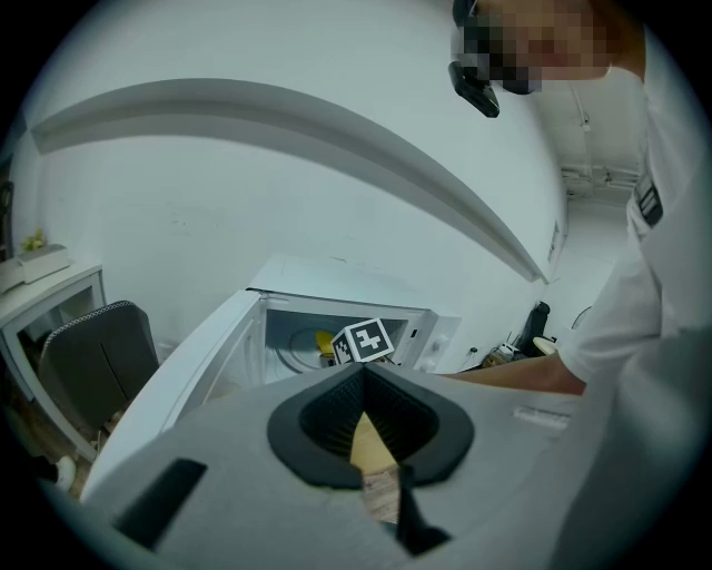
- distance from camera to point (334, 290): 12.1 inches
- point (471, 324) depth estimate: 51.5 inches
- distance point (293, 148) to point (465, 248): 42.1 inches
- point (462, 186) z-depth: 25.6 inches
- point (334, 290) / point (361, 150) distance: 24.5 inches
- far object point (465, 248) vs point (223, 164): Point (465, 248)
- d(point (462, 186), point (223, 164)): 39.4 inches
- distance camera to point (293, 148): 19.6 inches
